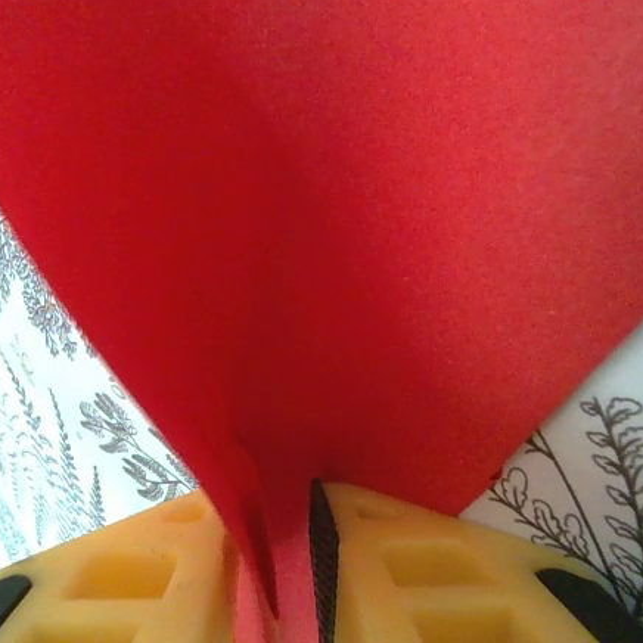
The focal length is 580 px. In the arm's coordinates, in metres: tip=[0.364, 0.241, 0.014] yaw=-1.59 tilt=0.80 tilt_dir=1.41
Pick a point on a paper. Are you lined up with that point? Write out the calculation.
Paper: at (360, 201)
Where the gripper would land if lowered vertically: (283, 508)
Offset right in the picture ~ 0.011 m
Offset up in the picture ~ 0.051 m
Picture right, in the arm's axes = (cos(yaw), sin(yaw)) = (cos(-1.59), sin(-1.59)) = (-0.019, -1.000)
Picture up, in the arm's axes = (-sin(yaw), cos(yaw)) = (1.000, -0.019)
Move = offset right * picture right + offset up * picture up = 0.011 * (-0.019, -1.000) + 0.051 * (1.000, -0.019) = (0.051, -0.012) m
New position = tip + move = (0.364, 0.241) + (0.051, -0.012) = (0.415, 0.229) m
Distance to move = sqrt(0.051**2 + (-0.012)**2) = 0.052 m
Lined up (within 0.02 m)? 0.052 >= 0.02, so no
